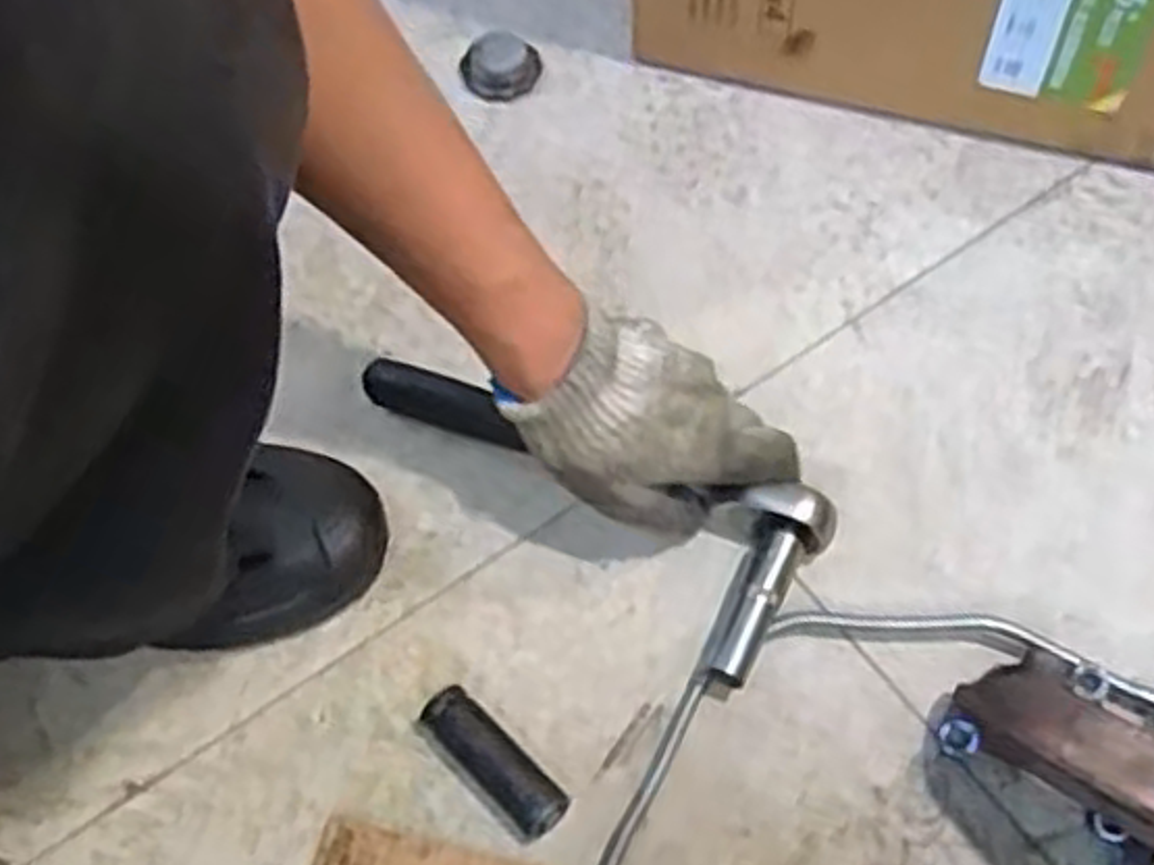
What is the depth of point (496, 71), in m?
0.757
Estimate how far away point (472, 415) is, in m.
0.594
